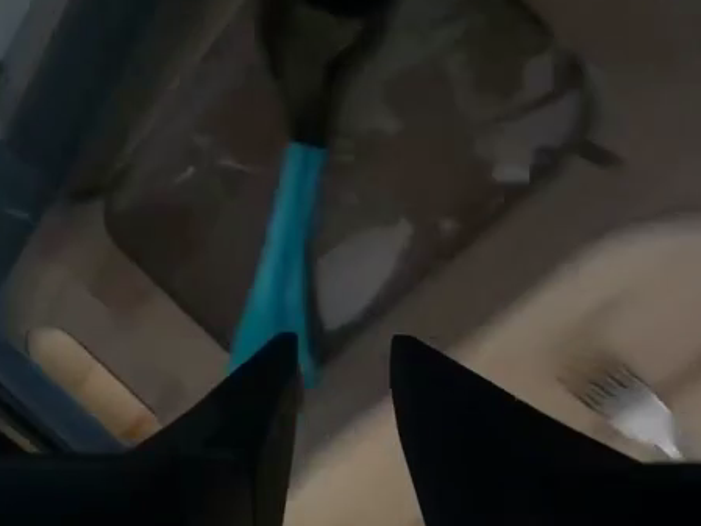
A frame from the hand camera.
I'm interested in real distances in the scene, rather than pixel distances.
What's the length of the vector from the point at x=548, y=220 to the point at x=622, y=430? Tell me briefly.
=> 9.3 centimeters
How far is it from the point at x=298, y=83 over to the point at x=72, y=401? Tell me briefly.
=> Roughly 19.0 centimeters in a straight line.
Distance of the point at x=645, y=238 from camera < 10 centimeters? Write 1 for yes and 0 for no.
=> 0
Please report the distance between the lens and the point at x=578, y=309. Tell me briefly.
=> 19.9 centimeters or so.
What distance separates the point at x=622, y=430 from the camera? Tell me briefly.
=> 21.0 centimeters or so.
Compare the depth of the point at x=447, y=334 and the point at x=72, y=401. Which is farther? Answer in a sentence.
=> The farther one is the point at x=72, y=401.
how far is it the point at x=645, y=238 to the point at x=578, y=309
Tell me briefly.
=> roughly 3.4 centimeters
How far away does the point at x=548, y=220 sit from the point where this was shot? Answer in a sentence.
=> It's about 19.1 centimeters away.
